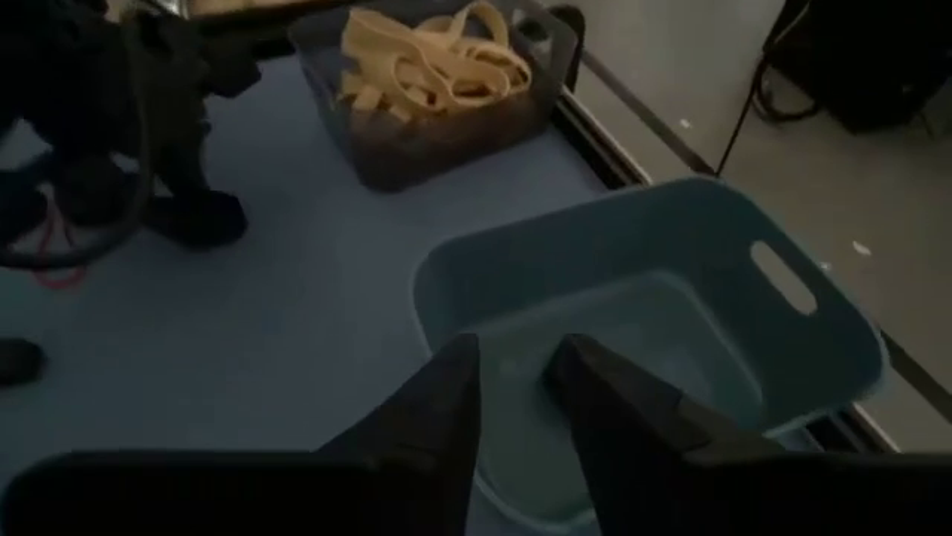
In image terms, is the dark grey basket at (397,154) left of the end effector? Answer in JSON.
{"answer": true}

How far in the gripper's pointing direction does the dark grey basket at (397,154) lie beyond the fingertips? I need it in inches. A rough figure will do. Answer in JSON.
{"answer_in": 11}

